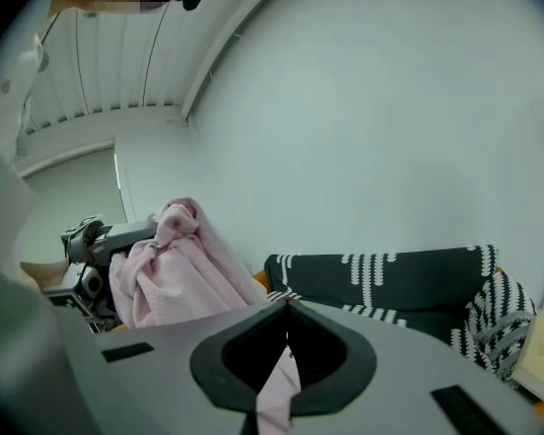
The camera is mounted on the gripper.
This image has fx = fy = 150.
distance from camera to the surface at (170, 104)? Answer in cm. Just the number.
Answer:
170.5
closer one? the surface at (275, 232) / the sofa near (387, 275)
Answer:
sofa near (387, 275)
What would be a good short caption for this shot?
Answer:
Robot handling pink cloth near a patterned blanket
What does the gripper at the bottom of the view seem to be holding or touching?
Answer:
It appears to be touching or pinching part of a pale pink cloth.
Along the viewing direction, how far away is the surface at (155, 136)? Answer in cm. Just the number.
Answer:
161.5
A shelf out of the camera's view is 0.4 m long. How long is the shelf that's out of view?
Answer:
0.4 m
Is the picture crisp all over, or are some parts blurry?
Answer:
Some parts are blurry, especially the pale shapes close to the camera along the left edge.
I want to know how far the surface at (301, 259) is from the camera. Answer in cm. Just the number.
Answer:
108.0
